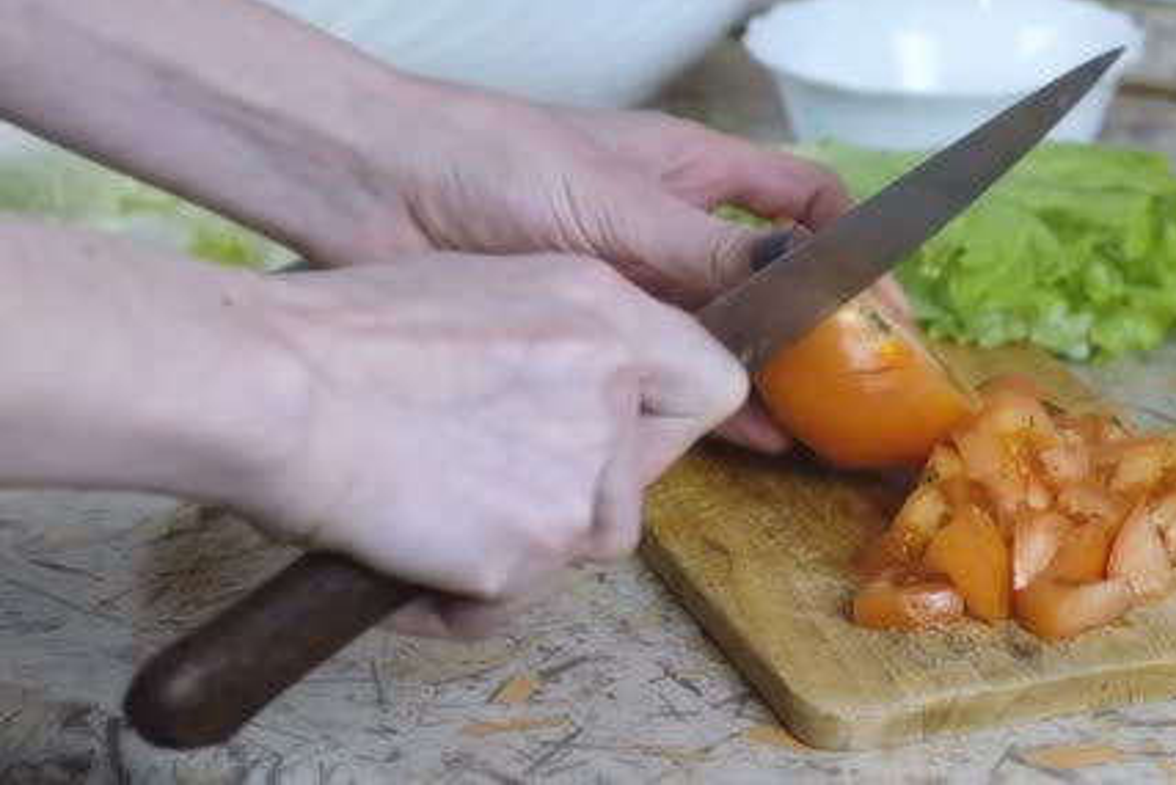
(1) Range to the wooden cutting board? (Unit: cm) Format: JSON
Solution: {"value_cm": 102.2}
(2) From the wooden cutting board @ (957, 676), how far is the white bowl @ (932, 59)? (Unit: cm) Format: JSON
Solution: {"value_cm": 45.4}
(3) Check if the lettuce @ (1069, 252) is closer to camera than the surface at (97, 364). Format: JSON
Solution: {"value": false}
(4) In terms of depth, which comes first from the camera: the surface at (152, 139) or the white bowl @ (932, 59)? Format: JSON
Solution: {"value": "surface at (152, 139)"}
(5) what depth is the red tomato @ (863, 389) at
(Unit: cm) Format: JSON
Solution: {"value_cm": 111.1}
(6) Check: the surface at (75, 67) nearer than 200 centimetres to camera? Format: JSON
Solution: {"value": true}
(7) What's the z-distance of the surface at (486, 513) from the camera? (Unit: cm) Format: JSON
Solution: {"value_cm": 94.1}
